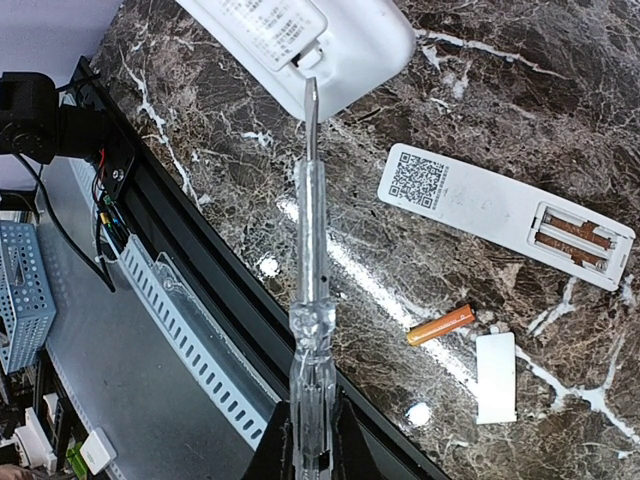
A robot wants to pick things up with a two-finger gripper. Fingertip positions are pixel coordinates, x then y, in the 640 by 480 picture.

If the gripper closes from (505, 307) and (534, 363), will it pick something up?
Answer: No

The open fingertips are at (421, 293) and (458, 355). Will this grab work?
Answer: Yes

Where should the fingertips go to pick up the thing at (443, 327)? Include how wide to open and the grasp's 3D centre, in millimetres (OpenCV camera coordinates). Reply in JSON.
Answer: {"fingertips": [[430, 301], [452, 347]], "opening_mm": 32, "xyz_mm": [79, 51, 192]}

